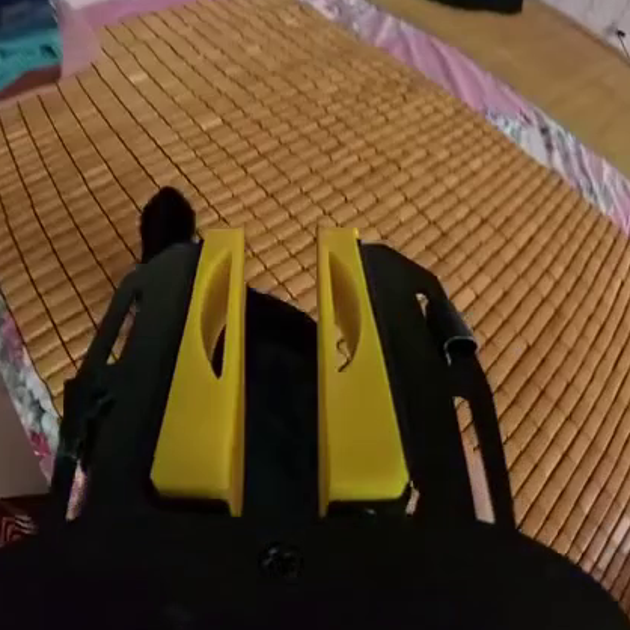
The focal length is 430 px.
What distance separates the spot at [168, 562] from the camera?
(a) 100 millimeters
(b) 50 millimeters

(b)

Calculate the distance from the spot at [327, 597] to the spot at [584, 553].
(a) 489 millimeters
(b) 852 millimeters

(a)

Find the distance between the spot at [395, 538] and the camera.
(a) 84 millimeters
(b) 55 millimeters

(b)

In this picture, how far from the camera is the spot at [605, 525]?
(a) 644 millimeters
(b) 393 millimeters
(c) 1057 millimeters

(b)

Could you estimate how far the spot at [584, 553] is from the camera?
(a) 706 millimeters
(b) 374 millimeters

(b)

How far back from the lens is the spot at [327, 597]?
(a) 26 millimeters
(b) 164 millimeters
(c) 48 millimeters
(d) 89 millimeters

(c)

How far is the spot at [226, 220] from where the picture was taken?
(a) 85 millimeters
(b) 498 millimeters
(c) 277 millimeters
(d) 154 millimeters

(b)

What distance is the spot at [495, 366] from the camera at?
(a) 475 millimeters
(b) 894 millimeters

(a)

